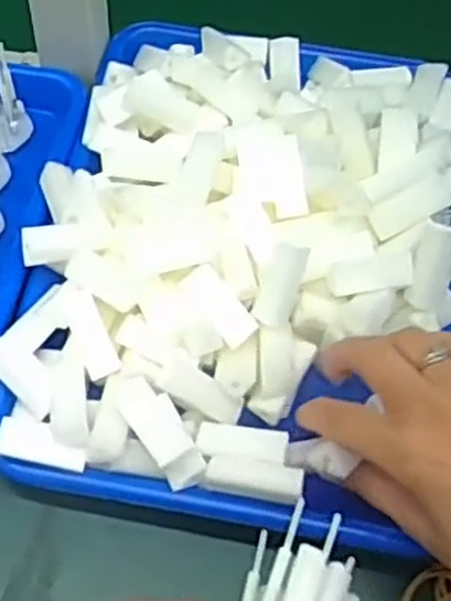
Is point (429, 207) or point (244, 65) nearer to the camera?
point (429, 207)

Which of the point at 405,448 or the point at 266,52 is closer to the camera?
the point at 405,448

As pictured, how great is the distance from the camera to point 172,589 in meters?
0.41

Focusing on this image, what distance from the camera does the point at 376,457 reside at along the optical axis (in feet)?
1.23

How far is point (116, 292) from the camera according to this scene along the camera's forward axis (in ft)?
1.44

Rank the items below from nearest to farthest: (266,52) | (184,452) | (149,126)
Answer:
(184,452), (149,126), (266,52)

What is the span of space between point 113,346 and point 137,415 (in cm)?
4.1

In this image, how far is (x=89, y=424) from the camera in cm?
41.9

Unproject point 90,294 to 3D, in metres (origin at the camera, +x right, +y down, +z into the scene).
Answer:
(-0.072, -0.003, 0.439)

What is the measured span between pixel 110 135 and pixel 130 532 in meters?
0.23

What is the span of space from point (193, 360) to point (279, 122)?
0.512 ft

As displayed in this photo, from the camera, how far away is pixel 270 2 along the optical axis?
1979 mm

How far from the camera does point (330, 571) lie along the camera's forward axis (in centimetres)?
33.2

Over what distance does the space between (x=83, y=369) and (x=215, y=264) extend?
0.09m

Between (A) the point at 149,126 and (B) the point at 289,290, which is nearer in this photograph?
(B) the point at 289,290

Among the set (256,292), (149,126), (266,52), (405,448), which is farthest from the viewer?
(266,52)

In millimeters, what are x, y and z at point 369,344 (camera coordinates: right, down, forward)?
(67, 20, 395)

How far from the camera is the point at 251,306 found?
1.468 ft

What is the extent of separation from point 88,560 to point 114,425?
0.07m

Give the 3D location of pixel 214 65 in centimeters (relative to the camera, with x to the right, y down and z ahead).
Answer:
(-0.7, -15.0, 51.0)

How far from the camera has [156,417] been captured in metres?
0.42

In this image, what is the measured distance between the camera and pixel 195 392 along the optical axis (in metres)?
0.43
